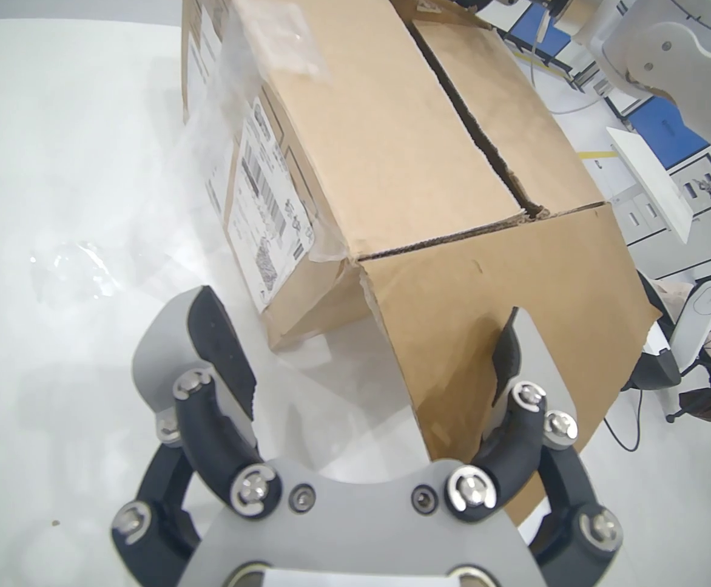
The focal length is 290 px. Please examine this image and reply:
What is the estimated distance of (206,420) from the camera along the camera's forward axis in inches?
2.87

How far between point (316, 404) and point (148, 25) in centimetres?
43.6

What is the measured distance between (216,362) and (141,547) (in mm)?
47

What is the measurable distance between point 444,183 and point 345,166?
2.10 inches

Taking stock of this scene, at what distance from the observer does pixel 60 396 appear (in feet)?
0.550

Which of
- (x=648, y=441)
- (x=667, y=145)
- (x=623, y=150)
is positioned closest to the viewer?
(x=623, y=150)

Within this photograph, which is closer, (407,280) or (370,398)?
(407,280)

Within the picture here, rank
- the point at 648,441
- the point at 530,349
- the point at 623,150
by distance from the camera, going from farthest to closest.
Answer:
1. the point at 648,441
2. the point at 623,150
3. the point at 530,349

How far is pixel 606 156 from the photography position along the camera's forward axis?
3553 millimetres

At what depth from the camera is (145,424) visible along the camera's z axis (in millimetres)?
182

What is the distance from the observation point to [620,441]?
1.523 m

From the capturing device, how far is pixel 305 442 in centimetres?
22.1

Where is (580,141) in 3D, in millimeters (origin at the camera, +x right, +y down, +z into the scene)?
(2679, -1824, 3259)

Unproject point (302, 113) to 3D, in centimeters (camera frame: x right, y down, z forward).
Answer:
(-2.1, -7.3, 11.6)

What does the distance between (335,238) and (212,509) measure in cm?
19.6

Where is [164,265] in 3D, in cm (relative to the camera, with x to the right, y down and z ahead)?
(-14.8, -2.2, 22.2)

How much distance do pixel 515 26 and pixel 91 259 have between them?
15.713 ft

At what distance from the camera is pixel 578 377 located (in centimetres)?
15.2

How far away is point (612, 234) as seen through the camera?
0.238 m

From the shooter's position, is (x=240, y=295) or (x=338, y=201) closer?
(x=338, y=201)

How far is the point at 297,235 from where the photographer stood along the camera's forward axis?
132 millimetres

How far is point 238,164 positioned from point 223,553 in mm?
178

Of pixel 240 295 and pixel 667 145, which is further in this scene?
pixel 667 145
